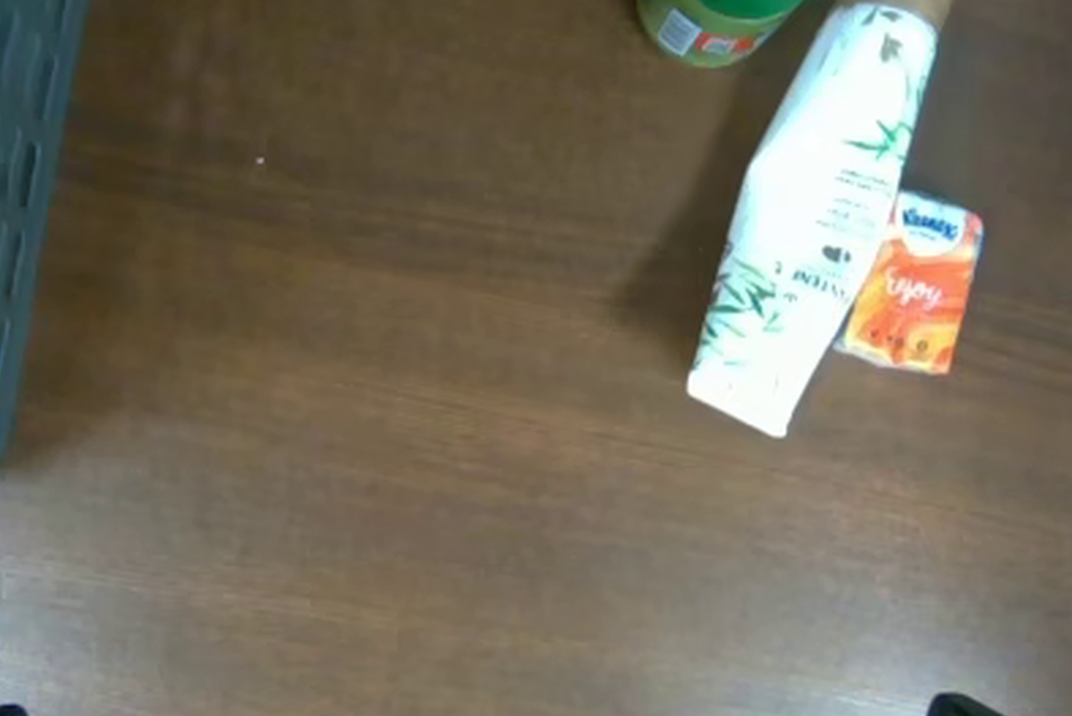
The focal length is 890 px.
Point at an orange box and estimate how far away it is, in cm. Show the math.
Position in the image: (904, 325)
Edge pixels: (891, 366), (944, 205)
Apparent span = sqrt((944 - 891)**2 + (366 - 205)**2) = 169 px
Real span ~ 7.7 cm
Distance from the camera = focal length * real span / apparent span = 890 * 7.7 / 169 = 40.6 cm
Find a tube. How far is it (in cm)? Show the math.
Position in the image: (831, 153)
Edge pixels: (754, 160), (891, 206)
Apparent span = sqrt((891 - 754)**2 + (206 - 160)**2) = 145 px
Real span ~ 6.3 cm
Distance from the camera = focal length * real span / apparent span = 890 * 6.3 / 145 = 38.7 cm
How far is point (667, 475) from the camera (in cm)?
42.5
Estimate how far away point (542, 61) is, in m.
0.413
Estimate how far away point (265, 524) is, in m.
0.418
